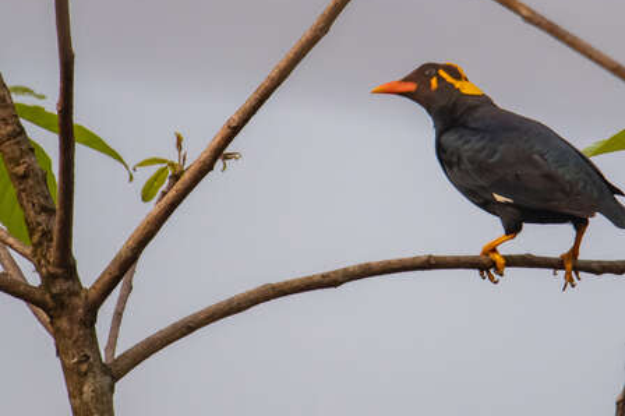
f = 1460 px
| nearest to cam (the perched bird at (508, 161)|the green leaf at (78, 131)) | The green leaf |
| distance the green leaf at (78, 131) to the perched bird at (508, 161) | 47.8 cm |
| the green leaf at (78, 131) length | 9.5 cm |
